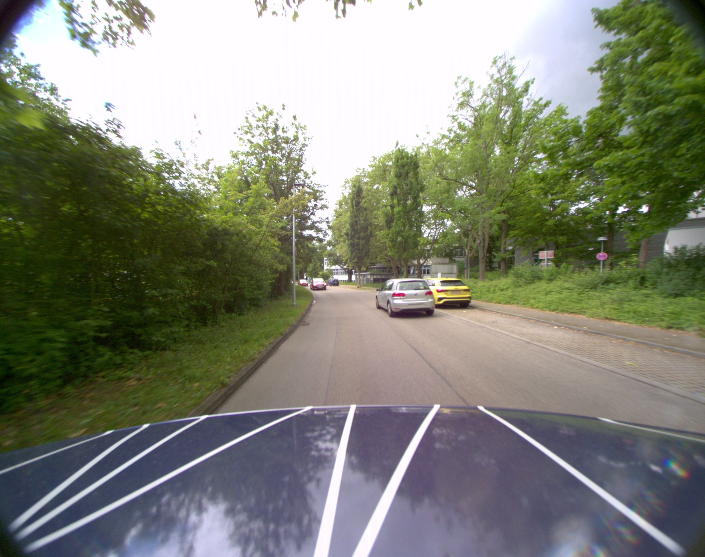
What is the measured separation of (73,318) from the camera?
3.78m

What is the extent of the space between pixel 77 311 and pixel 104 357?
3.35ft

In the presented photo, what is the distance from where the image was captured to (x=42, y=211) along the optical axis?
329 centimetres

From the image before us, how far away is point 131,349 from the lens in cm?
458

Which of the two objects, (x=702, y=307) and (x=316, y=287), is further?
(x=316, y=287)

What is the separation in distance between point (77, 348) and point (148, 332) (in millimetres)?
1483

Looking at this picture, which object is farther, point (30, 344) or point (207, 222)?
point (207, 222)

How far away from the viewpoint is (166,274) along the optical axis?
4.66 metres

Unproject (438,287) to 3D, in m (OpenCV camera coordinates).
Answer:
(3.85, 0.28, 11.22)

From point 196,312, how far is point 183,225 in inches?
145

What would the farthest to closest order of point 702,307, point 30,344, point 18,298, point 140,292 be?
point 702,307
point 140,292
point 18,298
point 30,344

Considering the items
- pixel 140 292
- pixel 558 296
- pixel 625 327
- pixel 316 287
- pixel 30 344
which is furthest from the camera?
pixel 316 287

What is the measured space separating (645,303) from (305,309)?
39.3 ft

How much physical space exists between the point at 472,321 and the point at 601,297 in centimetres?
422

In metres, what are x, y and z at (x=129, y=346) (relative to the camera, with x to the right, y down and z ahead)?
(-4.03, 1.17, 4.46)

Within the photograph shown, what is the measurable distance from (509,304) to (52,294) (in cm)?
1464

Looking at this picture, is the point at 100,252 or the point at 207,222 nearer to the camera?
the point at 100,252

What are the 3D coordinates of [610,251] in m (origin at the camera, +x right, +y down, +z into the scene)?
(22.75, -2.62, 21.94)

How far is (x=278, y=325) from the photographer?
26.7ft

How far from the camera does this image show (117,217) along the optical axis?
440 centimetres

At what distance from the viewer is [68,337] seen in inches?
125

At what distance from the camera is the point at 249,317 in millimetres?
9954

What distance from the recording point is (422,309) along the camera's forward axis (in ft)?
27.7
